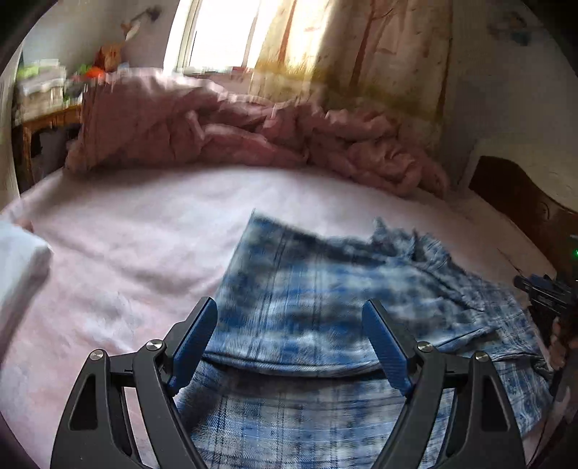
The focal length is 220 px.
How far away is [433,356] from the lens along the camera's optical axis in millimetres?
62

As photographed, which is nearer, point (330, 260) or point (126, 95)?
point (330, 260)

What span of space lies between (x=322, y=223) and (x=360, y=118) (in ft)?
2.170

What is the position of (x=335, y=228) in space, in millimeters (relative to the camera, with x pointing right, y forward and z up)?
(89, 405, 22)

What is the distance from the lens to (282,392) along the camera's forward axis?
0.452ft

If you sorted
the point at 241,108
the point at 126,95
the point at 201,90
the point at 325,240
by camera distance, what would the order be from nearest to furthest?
the point at 325,240 < the point at 126,95 < the point at 201,90 < the point at 241,108

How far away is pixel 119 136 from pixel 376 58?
1.247 m

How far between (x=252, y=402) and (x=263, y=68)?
1.255 m

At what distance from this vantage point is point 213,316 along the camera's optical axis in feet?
0.358

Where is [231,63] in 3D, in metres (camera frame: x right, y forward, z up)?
(-0.363, 1.057, 1.134)

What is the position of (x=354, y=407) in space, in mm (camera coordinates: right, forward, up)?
(53, 134, -134)

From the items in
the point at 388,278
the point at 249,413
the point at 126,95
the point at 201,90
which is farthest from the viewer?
the point at 201,90

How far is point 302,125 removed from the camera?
0.647 m

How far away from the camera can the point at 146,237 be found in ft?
0.898

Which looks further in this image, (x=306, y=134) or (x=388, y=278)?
(x=306, y=134)

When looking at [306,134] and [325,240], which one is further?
[306,134]

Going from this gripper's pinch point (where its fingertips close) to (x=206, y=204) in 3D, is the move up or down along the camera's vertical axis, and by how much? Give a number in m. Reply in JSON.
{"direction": "up", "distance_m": 0.101}

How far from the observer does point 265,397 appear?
0.133m

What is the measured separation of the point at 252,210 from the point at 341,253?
0.186m

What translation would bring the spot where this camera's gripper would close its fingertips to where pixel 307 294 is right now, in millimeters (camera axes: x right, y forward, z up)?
(20, 89, -21)

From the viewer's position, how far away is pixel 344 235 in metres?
0.394

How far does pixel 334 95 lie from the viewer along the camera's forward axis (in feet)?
3.301

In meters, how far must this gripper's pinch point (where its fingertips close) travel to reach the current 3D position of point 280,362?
0.060

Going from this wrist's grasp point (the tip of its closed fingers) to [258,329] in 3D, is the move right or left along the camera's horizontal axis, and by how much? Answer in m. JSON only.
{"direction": "left", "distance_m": 0.025}

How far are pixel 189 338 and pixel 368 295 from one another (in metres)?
0.194

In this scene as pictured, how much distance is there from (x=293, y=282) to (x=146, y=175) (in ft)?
1.461

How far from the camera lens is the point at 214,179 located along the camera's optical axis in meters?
0.477
